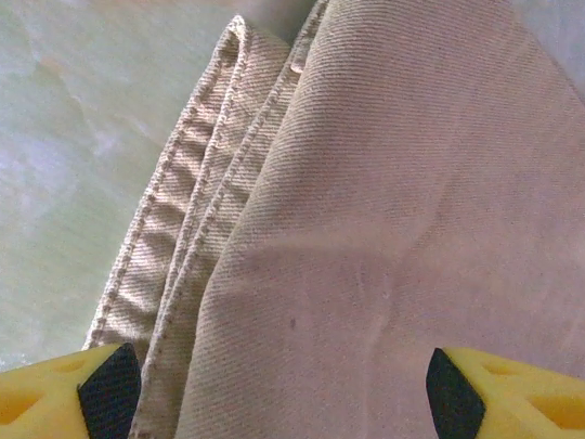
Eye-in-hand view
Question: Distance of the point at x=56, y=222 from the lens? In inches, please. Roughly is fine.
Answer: 5 inches.

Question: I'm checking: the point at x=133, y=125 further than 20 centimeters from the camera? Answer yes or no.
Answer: no

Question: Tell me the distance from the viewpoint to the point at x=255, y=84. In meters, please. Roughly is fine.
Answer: 0.15 meters, roughly.

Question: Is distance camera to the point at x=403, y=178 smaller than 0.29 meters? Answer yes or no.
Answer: yes

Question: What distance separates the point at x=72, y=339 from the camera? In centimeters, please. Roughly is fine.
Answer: Its depth is about 13 centimeters.

